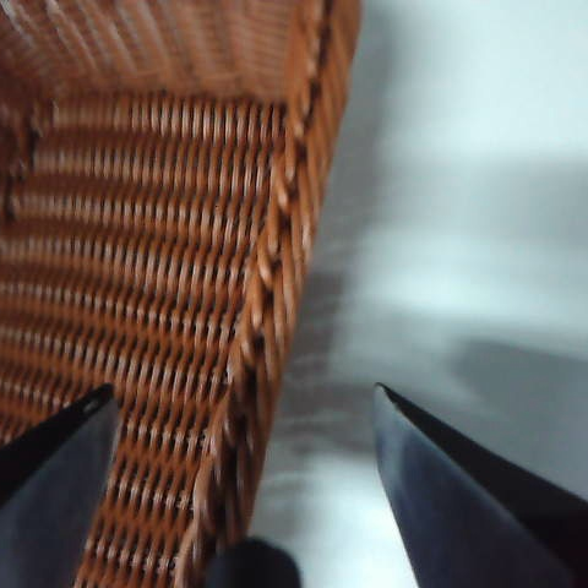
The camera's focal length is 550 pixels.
How far would the fingers have to move in a straight line to touch the basket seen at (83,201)?
Options: 4.5 inches | 6.3 inches
6.3 inches

